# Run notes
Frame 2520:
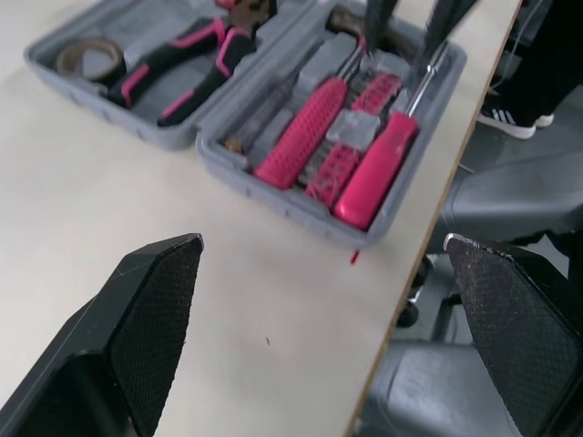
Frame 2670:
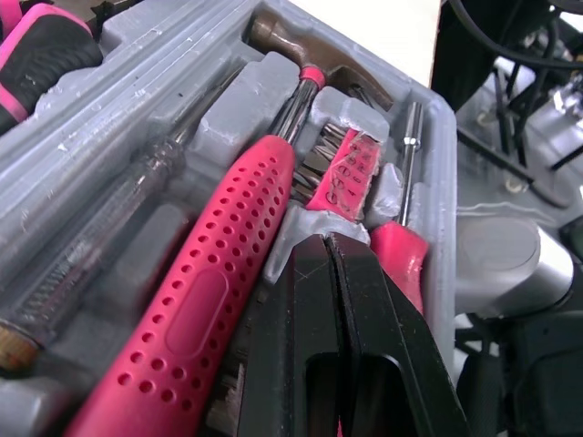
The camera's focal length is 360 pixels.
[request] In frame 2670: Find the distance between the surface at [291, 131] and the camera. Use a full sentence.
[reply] The z-distance from the camera to the surface at [291, 131] is 0.135 m.
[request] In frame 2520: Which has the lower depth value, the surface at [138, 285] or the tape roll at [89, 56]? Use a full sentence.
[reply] Between the surface at [138, 285] and the tape roll at [89, 56], the one closer to the camera is the surface at [138, 285].
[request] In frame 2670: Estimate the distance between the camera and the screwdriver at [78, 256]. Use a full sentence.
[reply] The picture puts the screwdriver at [78, 256] at a depth of 0.082 m.
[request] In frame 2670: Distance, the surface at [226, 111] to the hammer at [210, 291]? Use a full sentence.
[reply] The distance of the surface at [226, 111] from the hammer at [210, 291] is about 0.064 m.
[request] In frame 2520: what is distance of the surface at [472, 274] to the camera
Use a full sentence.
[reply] The camera's distance to the surface at [472, 274] comes out to 0.091 m.
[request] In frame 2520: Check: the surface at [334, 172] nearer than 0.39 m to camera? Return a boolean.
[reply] True
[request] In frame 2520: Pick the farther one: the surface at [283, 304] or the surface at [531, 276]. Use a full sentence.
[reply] Depth comparison of the surface at [283, 304] and the surface at [531, 276]: the farther is the surface at [283, 304].
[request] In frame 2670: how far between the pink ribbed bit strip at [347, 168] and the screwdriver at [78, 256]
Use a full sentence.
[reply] The estimated distance from the screwdriver at [78, 256] to the pink ribbed bit strip at [347, 168] is 0.088 m.
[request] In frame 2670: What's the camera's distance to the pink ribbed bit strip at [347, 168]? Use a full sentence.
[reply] The camera is separated from the pink ribbed bit strip at [347, 168] by 0.129 m.
